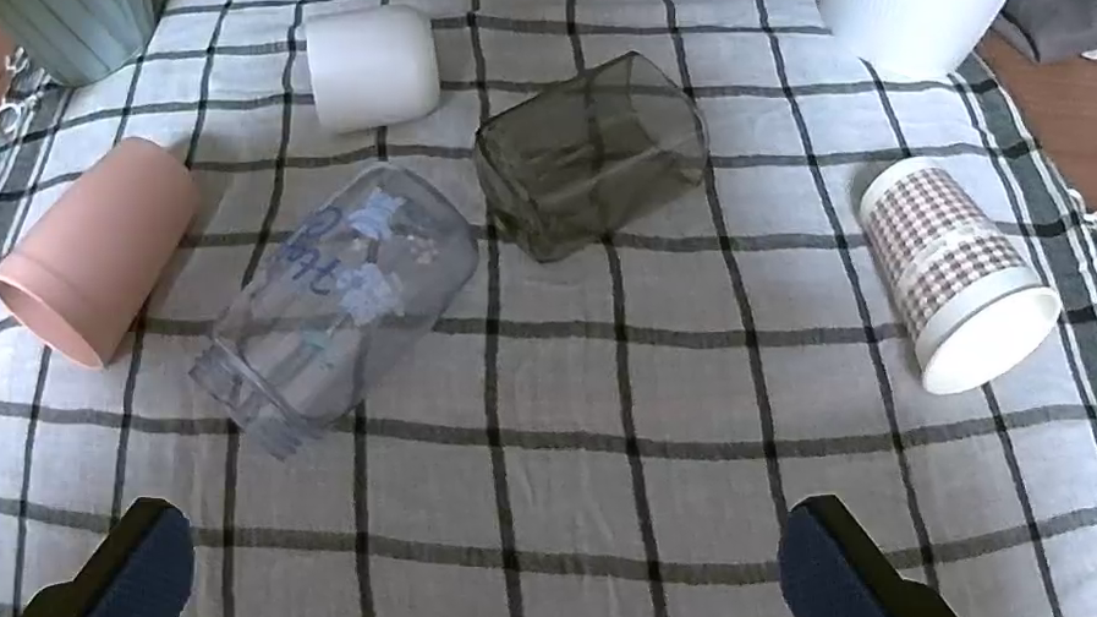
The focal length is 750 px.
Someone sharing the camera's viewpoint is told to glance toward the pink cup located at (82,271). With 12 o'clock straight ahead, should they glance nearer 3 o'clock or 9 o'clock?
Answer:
9 o'clock
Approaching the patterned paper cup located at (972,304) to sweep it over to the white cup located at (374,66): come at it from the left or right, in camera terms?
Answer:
right
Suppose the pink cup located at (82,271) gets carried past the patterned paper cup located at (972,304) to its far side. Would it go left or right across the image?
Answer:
right
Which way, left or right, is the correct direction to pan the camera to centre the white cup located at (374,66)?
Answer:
left
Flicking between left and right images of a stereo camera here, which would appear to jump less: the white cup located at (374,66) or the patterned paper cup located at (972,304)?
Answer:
the white cup
